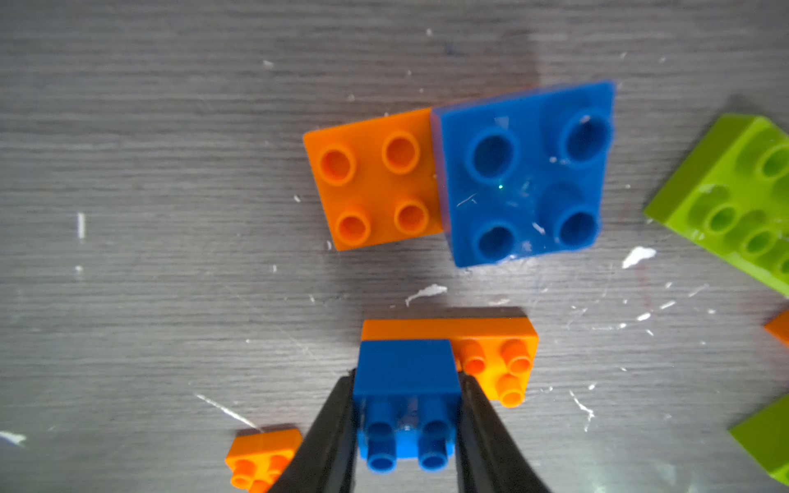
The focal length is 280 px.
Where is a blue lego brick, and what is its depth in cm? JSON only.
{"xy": [407, 384], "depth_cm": 7.5}
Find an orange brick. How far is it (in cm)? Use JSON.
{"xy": [371, 160], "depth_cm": 6.5}
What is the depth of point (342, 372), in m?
0.110
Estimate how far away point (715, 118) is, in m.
0.074
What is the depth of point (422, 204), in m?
0.067
